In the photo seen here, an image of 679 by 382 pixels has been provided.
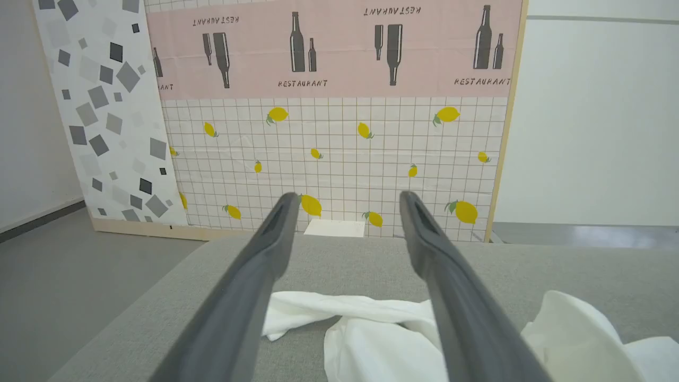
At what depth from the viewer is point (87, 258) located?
1.066 meters

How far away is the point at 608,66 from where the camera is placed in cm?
88.7

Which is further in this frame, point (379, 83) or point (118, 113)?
point (118, 113)

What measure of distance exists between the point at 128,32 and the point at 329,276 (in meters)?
1.140

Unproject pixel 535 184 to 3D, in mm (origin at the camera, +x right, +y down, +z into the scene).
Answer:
(820, 12, 1056)

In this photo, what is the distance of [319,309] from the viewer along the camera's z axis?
305 mm

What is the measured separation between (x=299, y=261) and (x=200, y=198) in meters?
0.862

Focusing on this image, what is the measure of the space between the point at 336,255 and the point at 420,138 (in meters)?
0.607

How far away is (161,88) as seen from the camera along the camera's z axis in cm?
97.2

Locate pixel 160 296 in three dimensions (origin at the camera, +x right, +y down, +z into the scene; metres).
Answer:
(-0.262, 0.170, 0.378)

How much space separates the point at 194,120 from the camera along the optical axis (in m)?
0.996

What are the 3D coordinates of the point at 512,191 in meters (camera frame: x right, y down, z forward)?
(0.734, 0.041, 1.079)

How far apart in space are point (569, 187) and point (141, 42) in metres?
1.753

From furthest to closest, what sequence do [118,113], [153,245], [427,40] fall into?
[153,245]
[118,113]
[427,40]

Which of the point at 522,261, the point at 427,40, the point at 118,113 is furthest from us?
the point at 118,113

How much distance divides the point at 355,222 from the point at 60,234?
4.945 ft

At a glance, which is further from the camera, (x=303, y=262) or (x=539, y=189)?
(x=539, y=189)

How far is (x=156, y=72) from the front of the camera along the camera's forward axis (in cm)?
95.2

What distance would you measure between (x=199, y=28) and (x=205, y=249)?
784 mm

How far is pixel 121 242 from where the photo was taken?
3.888 feet

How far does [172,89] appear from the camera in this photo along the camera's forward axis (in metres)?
0.967

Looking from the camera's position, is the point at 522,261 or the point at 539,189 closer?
the point at 522,261

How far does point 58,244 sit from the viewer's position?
1.172 m
